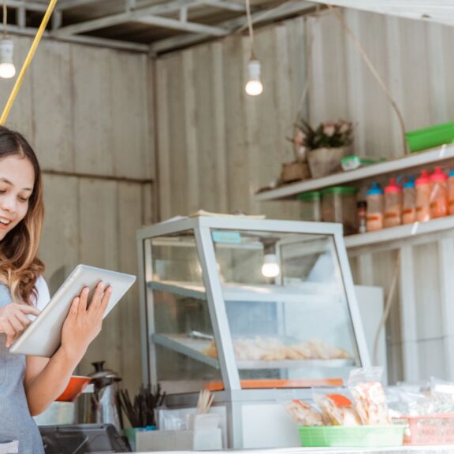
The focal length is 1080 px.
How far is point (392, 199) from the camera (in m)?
6.77
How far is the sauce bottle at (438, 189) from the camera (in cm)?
646.9
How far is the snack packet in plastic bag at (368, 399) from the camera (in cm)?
419.5
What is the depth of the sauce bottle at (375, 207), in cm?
686.7
